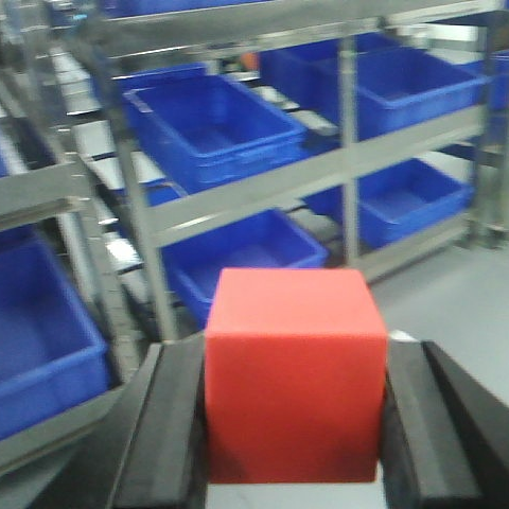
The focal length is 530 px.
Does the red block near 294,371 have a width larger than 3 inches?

No.

